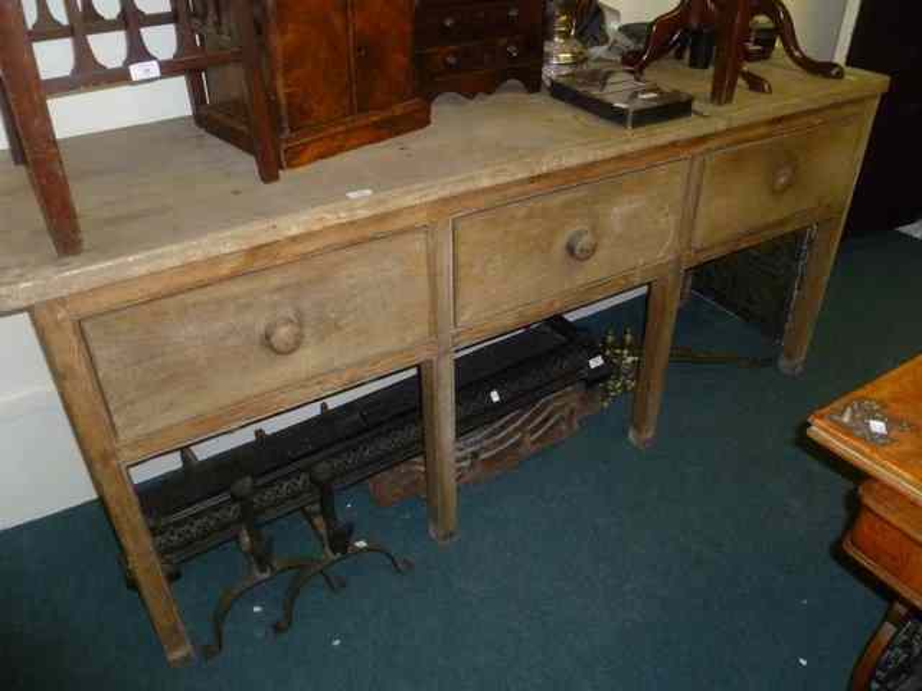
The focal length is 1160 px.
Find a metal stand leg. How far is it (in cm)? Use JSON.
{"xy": [330, 544], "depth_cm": 247.9}
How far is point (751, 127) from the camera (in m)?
2.496
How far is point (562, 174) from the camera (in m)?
2.248
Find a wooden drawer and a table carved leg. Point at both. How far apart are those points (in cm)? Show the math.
Wooden drawer: at (258, 331), depth ≈ 204.1 cm
Table carved leg: at (110, 470), depth ≈ 202.1 cm
Offset in the image plane ≈ 35.0 cm
Depth offset = 204.1 - 202.1 = 2.0 cm
Distance = √(offset in the image plane² + depth offset²) = √(35.0² + 2.0²) = 35.1 cm
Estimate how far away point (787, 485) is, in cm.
285.4
